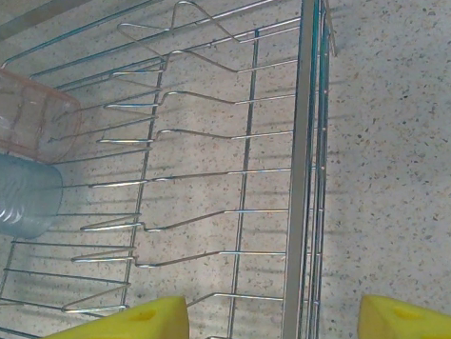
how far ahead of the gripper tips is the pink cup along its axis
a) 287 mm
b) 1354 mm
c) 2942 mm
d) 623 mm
a
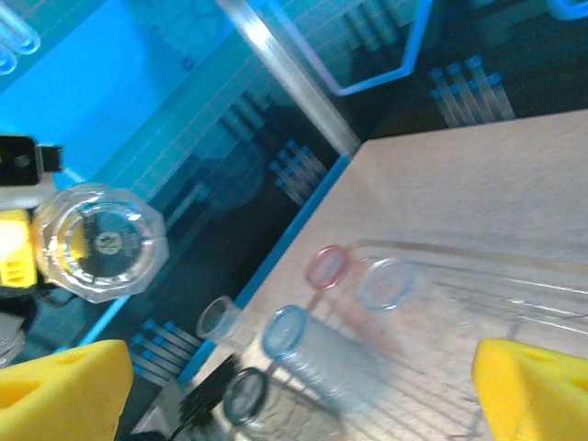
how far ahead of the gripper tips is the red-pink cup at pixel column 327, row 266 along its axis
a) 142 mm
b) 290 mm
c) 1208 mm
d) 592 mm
b
